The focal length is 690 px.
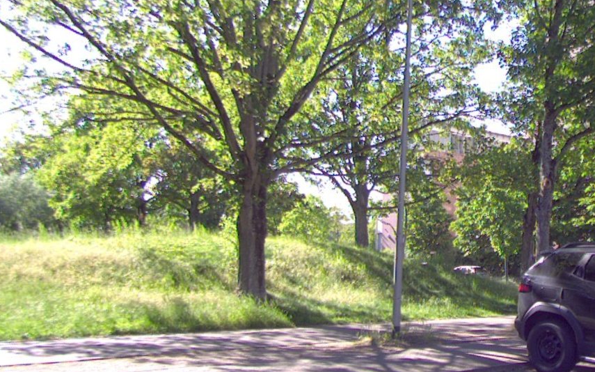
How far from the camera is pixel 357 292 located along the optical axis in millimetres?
17375

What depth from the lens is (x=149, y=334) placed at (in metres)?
11.6

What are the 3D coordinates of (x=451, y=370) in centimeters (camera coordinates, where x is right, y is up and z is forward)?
(178, -205, 774)

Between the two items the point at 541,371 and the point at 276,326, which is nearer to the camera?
the point at 541,371

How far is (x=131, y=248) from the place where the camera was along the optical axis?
17847 millimetres

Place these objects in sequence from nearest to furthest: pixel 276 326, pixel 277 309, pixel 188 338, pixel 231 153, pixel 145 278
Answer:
pixel 188 338
pixel 276 326
pixel 277 309
pixel 231 153
pixel 145 278

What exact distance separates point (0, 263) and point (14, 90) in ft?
11.8

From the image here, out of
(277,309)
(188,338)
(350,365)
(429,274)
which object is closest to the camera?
(350,365)

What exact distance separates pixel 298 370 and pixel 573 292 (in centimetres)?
336

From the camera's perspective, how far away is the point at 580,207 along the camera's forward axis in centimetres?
4656

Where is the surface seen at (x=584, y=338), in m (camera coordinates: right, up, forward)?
(3.38, -1.71, 7.62)

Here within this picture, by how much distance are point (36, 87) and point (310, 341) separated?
7.87m

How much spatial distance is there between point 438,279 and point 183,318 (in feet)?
33.4

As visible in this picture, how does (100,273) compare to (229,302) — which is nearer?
(229,302)

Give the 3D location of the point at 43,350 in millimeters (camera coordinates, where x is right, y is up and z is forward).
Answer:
(-3186, -2051, 9470)

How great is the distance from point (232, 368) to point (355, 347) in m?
2.41

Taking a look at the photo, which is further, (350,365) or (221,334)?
(221,334)

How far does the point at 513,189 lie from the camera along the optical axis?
811 inches

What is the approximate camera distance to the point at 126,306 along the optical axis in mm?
13208

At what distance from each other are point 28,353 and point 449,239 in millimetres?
56949

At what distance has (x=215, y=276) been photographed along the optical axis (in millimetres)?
17010

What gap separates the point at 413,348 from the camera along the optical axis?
9.52m

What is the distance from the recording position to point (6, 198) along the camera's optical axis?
54.2 m
